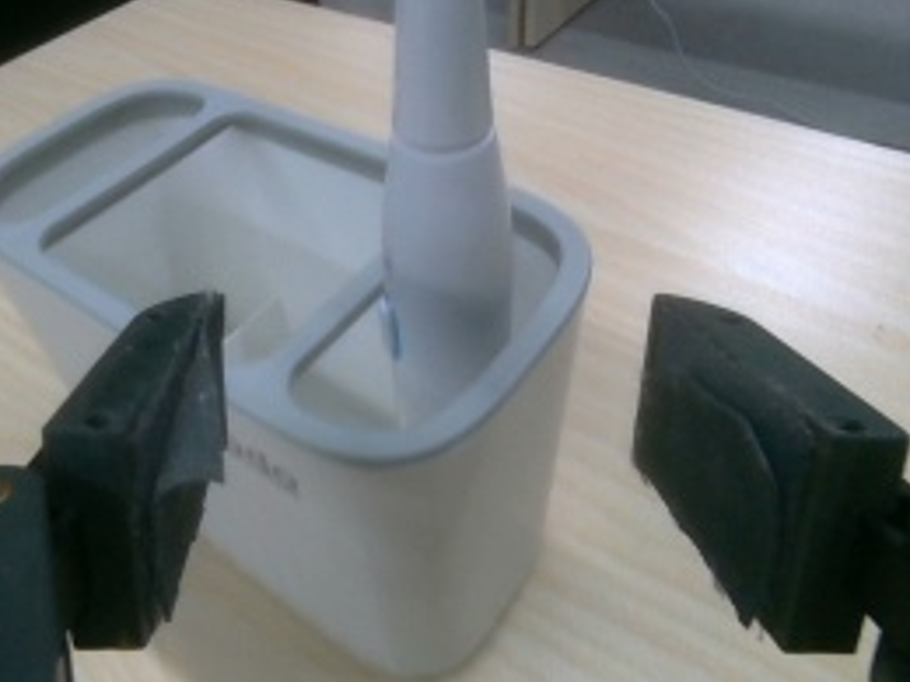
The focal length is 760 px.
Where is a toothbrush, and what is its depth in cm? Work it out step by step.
Location: (449, 232)
Edge pixels: (390, 148), (498, 148)
Apparent span = 498 - 390 = 108 px
True span ≈ 1.8 cm
Depth = focal length · true span / apparent span = 760 · 1.8 / 108 = 12.7 cm
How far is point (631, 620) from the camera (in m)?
0.210
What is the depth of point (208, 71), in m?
0.459
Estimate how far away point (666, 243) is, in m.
0.316
